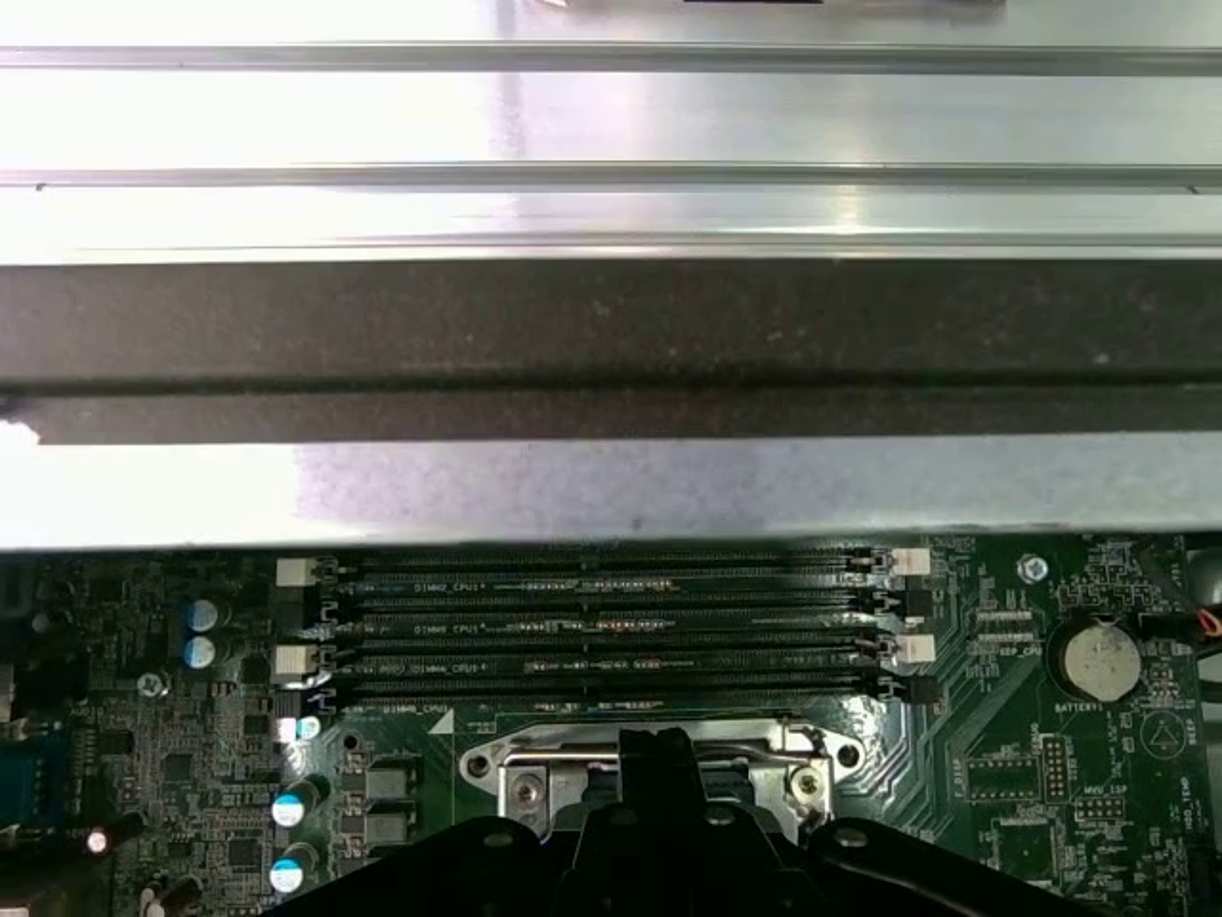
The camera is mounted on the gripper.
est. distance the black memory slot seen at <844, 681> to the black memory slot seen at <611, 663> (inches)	2
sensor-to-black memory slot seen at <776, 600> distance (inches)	8
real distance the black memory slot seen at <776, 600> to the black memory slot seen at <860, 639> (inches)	1
